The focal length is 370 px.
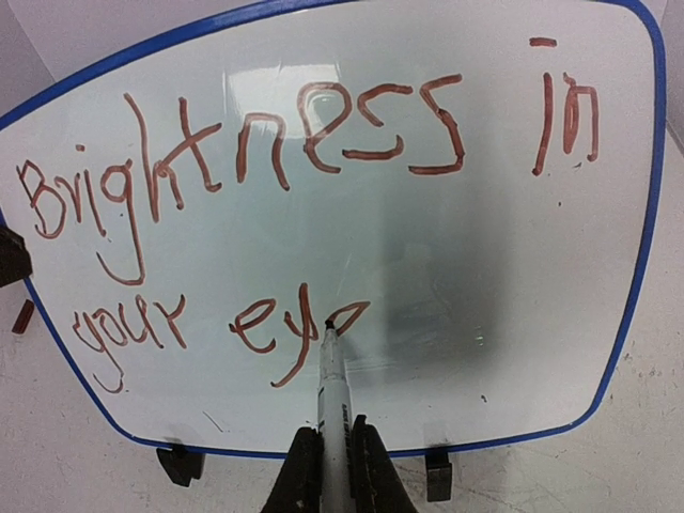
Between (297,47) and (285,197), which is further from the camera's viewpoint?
(285,197)

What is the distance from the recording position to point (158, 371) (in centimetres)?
16.9

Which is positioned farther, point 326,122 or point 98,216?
point 98,216

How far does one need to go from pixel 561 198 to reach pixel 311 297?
0.099 metres

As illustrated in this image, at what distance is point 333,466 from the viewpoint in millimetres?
72

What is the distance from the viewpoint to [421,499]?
0.599 ft

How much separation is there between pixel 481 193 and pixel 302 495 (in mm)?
102

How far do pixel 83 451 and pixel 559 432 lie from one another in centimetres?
34.5

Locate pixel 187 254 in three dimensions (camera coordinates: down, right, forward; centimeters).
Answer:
(-0.1, -5.7, 13.5)

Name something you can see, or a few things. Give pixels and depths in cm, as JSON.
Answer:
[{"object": "marker", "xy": [333, 378], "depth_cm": 11.5}]

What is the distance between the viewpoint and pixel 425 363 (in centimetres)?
14.9

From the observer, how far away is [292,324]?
0.477ft

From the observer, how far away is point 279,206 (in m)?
0.123

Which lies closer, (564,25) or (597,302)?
(564,25)

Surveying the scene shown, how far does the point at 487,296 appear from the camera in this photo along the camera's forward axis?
0.131m

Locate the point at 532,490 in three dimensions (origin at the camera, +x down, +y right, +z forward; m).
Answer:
(0.141, 0.120, 0.170)

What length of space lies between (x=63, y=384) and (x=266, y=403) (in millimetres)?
241

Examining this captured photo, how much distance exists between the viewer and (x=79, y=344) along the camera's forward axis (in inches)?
6.64
